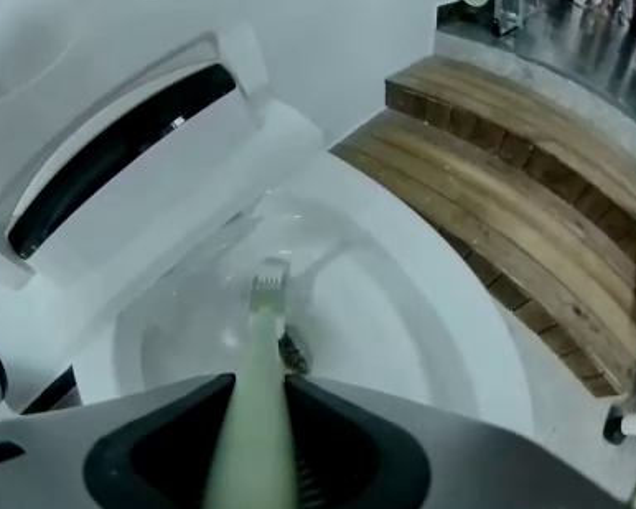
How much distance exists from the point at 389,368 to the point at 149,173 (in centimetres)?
34.3

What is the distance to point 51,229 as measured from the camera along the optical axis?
15.2cm

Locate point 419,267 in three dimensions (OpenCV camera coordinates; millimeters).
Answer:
(87, 11, 215)

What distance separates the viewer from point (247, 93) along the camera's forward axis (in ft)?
0.793

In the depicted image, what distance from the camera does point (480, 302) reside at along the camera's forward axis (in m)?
0.192

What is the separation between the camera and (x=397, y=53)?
2.395 feet

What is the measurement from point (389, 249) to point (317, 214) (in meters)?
0.097

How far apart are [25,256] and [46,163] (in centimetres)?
9.9

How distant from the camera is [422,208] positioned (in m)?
0.626

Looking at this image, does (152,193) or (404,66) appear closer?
(152,193)

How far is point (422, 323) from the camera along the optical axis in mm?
222

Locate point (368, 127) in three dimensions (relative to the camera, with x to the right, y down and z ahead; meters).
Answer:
(0.183, -0.426, 0.809)

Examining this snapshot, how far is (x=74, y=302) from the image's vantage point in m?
0.182

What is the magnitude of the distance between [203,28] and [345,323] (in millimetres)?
384

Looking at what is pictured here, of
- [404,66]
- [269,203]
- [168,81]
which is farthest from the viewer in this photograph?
[404,66]

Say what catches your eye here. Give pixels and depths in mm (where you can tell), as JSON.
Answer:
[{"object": "drain", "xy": [294, 351], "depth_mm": 448}, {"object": "bowl", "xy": [448, 338], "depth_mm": 186}, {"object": "pale green toilet brush", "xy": [247, 499]}]

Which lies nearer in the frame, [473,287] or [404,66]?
[473,287]

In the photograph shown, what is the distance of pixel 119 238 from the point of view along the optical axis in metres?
0.199
